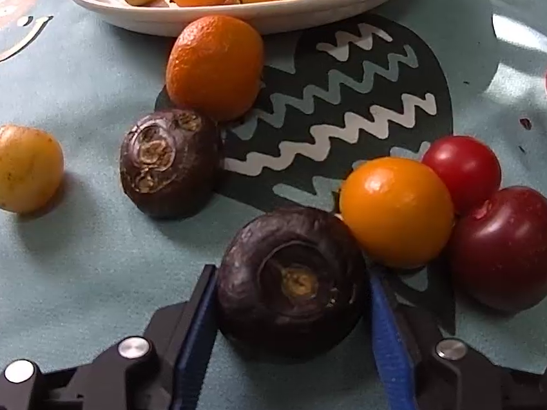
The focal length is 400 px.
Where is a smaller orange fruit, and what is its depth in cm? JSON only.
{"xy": [396, 212], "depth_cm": 11.2}
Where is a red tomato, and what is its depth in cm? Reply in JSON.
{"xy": [462, 172], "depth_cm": 12.8}
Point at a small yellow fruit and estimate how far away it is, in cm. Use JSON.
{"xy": [21, 168], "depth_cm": 12.9}
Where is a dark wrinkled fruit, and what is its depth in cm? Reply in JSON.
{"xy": [169, 162], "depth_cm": 13.7}
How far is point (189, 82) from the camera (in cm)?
14.9
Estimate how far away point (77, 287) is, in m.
0.126
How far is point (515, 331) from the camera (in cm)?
11.4
